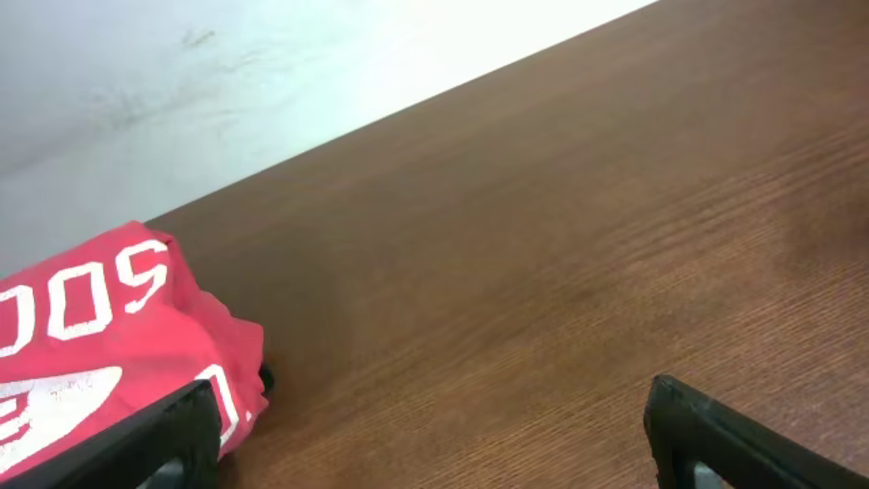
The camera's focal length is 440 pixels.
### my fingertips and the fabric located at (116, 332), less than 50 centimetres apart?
yes

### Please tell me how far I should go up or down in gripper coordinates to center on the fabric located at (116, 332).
down by 7.7 centimetres

